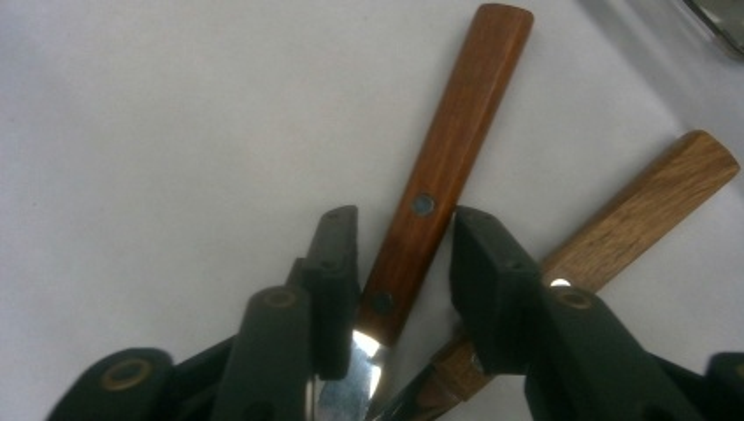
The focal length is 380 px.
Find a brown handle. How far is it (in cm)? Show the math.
Location: (502, 21)
Opposite edges: (416, 161), (464, 181)
Apparent size = √((464 − 416)² + (181 − 161)²) = 52 px
Physical size ≈ 1.4 cm
Depth = focal length × physical size / apparent size = 380 × 1.4 / 52 = 10.2 cm
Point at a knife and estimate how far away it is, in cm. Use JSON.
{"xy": [695, 167], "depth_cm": 10.1}
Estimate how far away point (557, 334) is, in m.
0.058
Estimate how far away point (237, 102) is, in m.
0.115
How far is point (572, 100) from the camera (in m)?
0.114
